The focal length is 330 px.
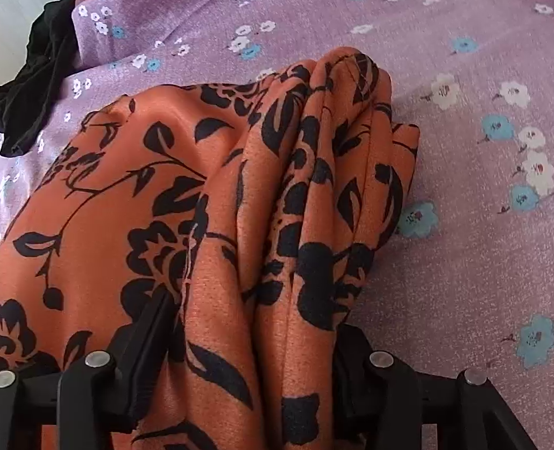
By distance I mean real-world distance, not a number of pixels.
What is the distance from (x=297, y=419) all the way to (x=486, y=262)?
0.370 feet

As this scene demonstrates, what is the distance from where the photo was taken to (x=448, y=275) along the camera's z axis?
135mm

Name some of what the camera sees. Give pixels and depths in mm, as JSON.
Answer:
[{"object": "purple bedsheet", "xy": [498, 55], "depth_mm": 182}]

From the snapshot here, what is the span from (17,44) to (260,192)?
1.171 m

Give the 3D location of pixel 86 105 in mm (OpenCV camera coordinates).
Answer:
(-268, -170, 392)

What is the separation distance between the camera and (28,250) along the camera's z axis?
0.405 ft

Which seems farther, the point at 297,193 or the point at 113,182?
the point at 113,182

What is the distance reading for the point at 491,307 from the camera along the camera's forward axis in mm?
120

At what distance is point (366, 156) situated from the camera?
11.7 cm

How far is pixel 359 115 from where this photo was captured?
12.9cm

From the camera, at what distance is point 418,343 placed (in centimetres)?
12.6

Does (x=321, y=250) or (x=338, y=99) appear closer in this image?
(x=321, y=250)

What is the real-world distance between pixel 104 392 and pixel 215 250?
0.161 feet

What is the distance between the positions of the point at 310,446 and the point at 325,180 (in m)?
0.075

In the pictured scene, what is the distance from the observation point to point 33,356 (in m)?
0.109

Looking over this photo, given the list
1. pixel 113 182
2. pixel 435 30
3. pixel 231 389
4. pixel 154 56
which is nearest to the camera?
pixel 231 389

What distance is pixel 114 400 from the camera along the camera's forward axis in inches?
2.50

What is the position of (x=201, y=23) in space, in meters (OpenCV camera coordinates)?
(-0.092, -0.265, 0.369)
